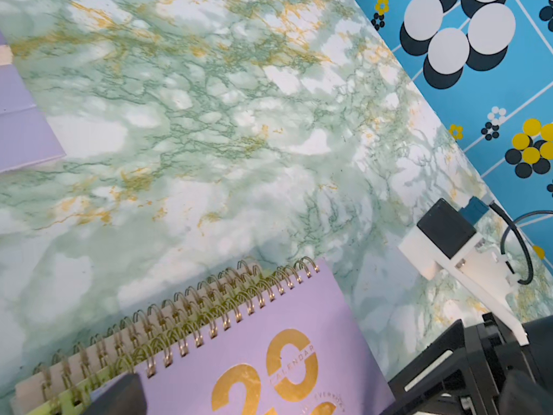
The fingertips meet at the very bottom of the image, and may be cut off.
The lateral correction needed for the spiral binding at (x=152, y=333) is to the left.
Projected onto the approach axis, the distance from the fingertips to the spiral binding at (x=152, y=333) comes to 0.087m.
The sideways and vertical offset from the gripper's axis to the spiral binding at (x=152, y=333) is 0.093m to the left and 0.076m down.
